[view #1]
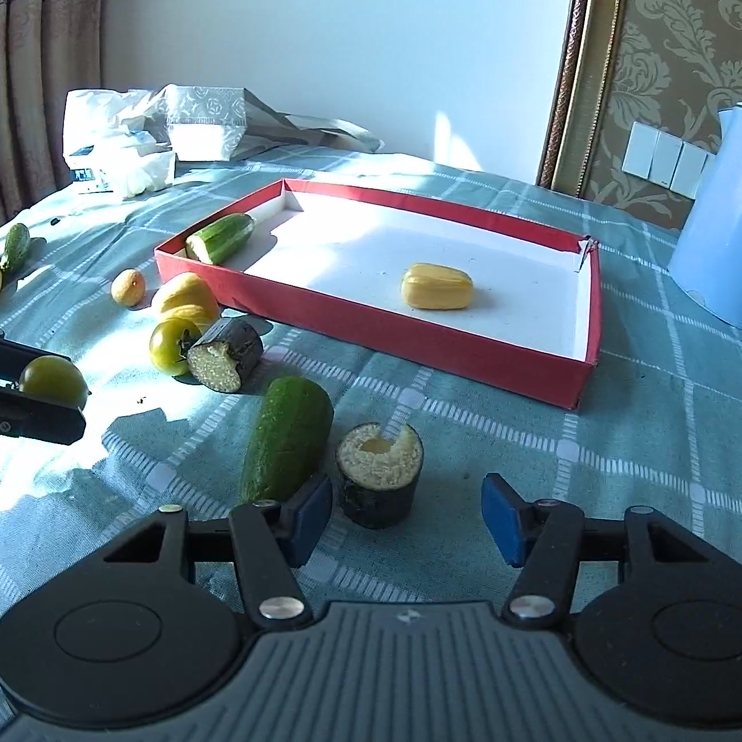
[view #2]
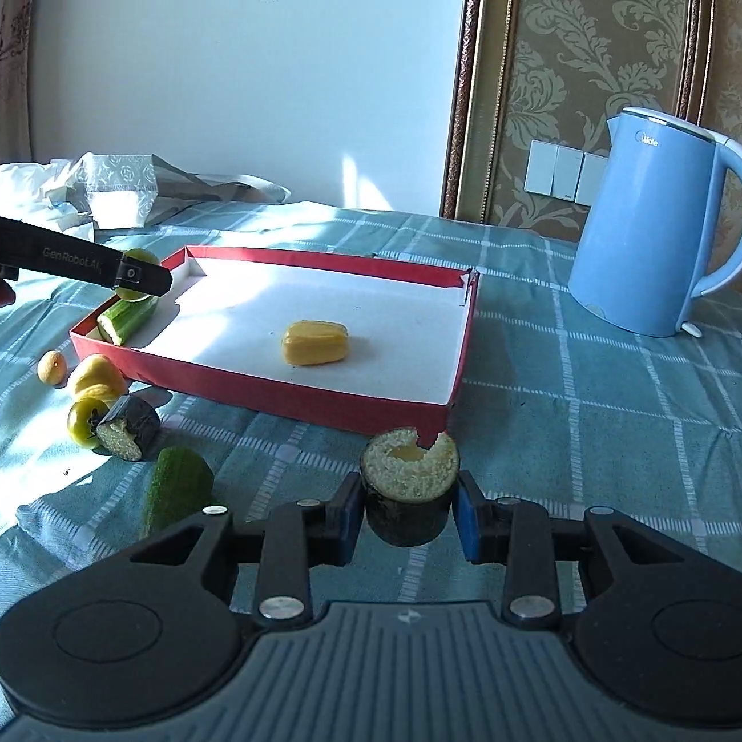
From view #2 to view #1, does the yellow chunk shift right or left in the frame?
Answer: Right
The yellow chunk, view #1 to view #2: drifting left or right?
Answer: Left
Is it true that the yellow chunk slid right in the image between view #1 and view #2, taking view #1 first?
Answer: No
